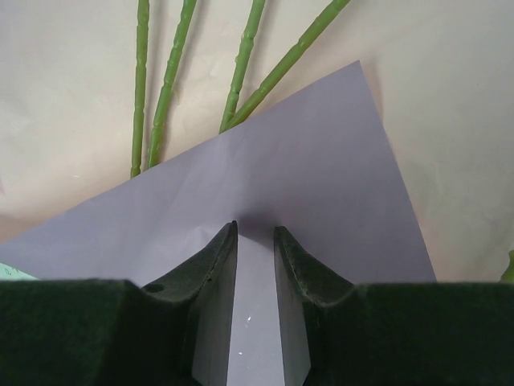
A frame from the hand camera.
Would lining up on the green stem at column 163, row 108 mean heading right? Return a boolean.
False
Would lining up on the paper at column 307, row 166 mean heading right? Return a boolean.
True
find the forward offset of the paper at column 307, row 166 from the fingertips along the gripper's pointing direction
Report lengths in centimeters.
~1.6 centimeters
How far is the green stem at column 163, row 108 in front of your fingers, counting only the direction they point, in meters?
~0.053 meters
